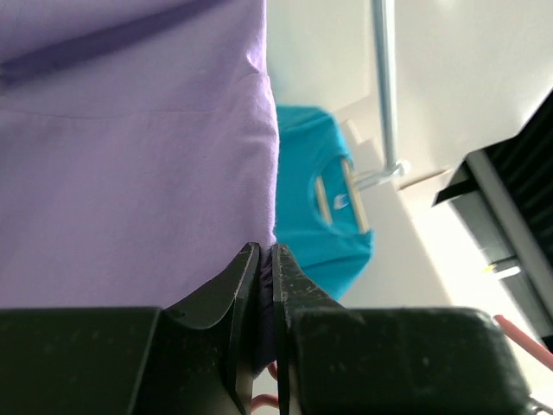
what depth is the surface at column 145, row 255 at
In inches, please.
about 7.1 inches

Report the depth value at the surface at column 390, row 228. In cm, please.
about 77.3 centimetres

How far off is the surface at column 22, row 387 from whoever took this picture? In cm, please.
about 3.0 centimetres

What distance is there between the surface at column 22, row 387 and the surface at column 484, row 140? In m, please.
about 1.693 metres

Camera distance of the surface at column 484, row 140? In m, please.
about 1.428 metres

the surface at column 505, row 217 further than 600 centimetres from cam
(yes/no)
no

